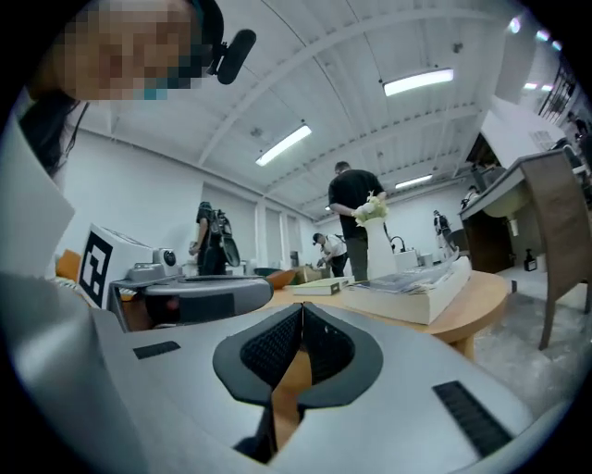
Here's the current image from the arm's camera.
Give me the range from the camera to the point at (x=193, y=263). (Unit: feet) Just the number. 5.5
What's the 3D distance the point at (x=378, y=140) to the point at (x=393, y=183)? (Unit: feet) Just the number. 7.0
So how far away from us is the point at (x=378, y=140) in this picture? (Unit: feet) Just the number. 7.2
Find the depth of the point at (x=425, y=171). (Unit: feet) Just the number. 9.6
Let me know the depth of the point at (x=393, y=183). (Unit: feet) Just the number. 12.5
